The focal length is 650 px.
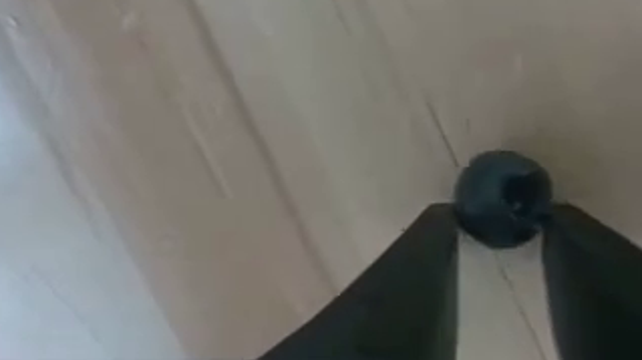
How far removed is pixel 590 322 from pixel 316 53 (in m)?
0.059

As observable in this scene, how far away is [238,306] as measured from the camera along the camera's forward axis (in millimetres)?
130

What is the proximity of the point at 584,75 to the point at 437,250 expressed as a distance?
3.7 centimetres

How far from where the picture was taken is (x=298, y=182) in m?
0.117

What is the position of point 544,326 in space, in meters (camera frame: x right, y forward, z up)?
(0.039, 0.112, -0.026)

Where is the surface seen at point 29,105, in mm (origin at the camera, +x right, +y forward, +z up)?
(-52, 128, 14)

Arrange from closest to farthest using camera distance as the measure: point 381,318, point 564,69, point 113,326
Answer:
1. point 381,318
2. point 564,69
3. point 113,326

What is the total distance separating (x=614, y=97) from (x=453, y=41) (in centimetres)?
2.7

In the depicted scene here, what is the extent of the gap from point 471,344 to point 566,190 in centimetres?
3.4

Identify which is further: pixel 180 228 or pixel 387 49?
pixel 180 228

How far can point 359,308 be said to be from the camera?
7.1cm

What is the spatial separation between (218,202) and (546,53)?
63 mm

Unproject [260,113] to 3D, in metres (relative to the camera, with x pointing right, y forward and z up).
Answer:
(-0.010, 0.114, 0.011)

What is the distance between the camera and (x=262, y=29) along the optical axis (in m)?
0.108

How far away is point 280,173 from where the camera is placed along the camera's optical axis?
117 millimetres

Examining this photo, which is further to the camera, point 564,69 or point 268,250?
point 268,250

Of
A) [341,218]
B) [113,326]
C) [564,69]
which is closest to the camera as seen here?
[564,69]

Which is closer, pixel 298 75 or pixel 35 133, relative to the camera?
pixel 298 75

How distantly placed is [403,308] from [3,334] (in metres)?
0.109

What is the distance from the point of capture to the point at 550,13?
93mm

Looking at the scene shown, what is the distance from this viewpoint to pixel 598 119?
0.096m

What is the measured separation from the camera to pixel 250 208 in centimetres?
12.1

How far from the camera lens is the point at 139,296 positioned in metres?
0.136
